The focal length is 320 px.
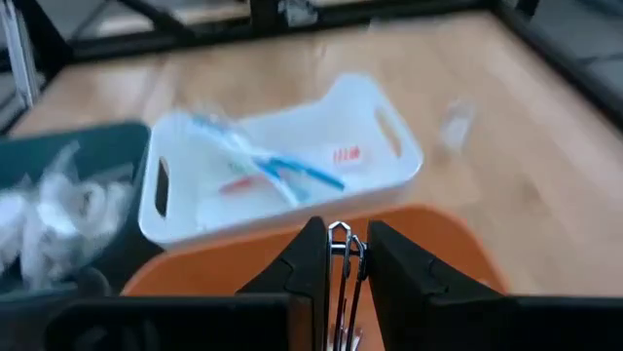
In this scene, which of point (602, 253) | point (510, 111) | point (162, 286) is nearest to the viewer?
point (162, 286)

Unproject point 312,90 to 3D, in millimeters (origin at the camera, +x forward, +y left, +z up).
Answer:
(442, -1, 122)

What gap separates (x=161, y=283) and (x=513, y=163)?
0.331 metres

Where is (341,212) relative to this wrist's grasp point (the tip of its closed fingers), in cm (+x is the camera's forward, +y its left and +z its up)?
(9.9, -0.8, -0.4)

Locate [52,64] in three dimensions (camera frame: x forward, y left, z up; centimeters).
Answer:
(55.8, 46.7, 20.1)

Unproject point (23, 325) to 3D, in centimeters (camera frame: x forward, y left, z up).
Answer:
(22.2, 20.5, -10.5)

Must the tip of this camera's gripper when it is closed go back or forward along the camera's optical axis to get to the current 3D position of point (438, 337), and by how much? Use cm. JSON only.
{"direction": "back", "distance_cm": 5.6}

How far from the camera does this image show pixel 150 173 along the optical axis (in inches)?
9.58

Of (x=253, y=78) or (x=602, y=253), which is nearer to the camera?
(x=602, y=253)

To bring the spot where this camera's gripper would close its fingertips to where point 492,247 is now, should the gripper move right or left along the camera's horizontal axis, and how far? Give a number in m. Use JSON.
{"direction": "right", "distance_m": 0.138}

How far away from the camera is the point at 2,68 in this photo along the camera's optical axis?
57.7 centimetres

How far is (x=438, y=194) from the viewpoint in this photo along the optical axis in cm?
29.9

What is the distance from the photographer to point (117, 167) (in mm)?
306

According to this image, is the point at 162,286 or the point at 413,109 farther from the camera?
the point at 413,109

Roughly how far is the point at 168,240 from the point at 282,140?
156mm

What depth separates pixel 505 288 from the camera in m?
0.157

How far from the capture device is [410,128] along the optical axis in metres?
0.367

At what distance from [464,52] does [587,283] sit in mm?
360

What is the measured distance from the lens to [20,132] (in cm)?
44.6

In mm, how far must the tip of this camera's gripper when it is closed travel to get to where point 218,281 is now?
137

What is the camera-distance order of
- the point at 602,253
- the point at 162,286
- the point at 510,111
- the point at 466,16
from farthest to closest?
the point at 466,16 → the point at 510,111 → the point at 602,253 → the point at 162,286

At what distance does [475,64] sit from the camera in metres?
0.443

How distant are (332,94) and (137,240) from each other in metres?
0.216

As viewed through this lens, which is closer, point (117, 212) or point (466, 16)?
point (117, 212)

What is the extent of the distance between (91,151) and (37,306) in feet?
0.462

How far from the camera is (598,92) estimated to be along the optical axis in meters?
0.361

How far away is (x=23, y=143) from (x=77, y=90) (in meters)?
0.292
